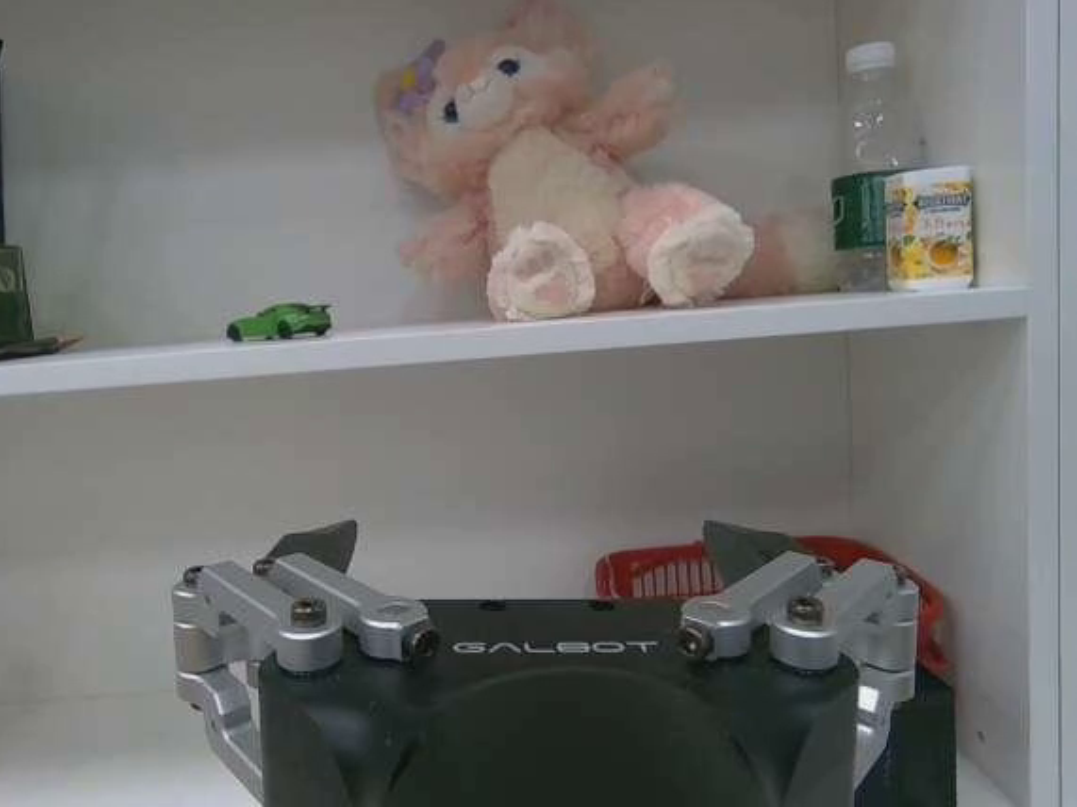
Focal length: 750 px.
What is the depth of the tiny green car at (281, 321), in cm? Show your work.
True size ≈ 7.7 cm
Edges: (228, 326), (331, 317)
Size in the image = √((331 − 228)² + (326 − 317)²) = 103 px
Distance = focal length × true size / size in the image = 750 × 7.7 / 103 = 56.1 cm
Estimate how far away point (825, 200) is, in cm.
67.2
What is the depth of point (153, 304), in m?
0.689
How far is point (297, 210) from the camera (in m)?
0.678
